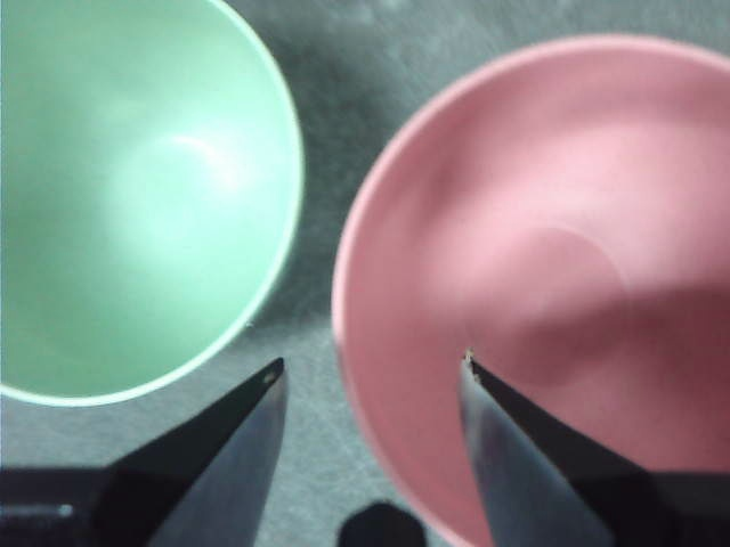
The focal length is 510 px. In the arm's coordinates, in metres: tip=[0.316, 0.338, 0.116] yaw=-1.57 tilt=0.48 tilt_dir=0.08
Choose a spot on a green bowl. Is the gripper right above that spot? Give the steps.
Green bowl: at (153, 187)
Where the gripper would land: (376, 362)
Gap right in the image ≈ -0.106 m
Gap up in the image ≈ 0.074 m
Image right, in the arm's axes = (cos(yaw), sin(yaw)) = (cos(-1.57), sin(-1.57)) = (0.001, -1.000)
Image up, in the arm's axes = (-sin(yaw), cos(yaw)) = (1.000, 0.001)
Move = gap right × image right + gap up × image up = -0.106 × (0.001, -1.000) + 0.074 × (1.000, 0.001) = (0.074, 0.106) m
Target = tip + move = (0.316, 0.338) + (0.074, 0.106) = (0.390, 0.444) m
Distance to move = √(0.074² + 0.106²) = 0.129 m
Lined up (within 0.02 m)? 0.129 ≥ 0.02, so no
